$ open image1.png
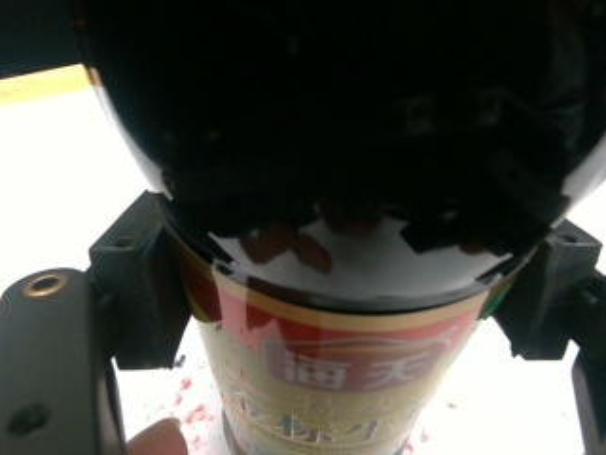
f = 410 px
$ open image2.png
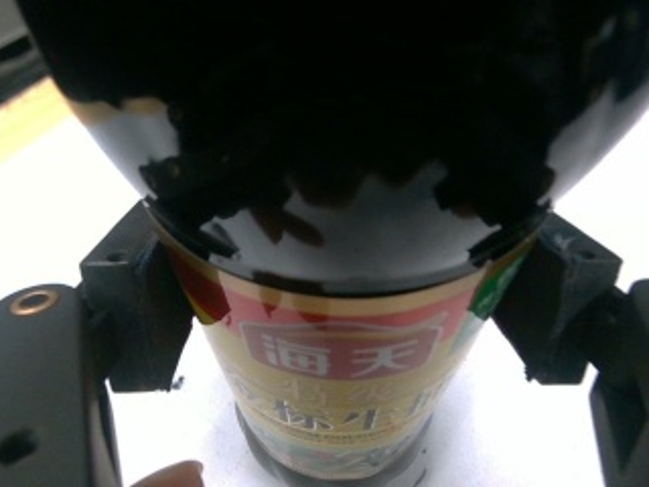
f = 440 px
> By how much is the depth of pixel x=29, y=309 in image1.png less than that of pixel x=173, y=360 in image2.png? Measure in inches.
0.9
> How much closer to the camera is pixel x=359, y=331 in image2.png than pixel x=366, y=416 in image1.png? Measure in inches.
0.8
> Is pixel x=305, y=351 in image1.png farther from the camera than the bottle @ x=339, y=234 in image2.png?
yes
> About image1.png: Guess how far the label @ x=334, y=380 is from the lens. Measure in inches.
3.1
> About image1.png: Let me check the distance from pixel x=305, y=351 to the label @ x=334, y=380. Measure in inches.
0.4
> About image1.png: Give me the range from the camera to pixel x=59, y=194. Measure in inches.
11.7
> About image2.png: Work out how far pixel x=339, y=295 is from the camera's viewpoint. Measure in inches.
2.5
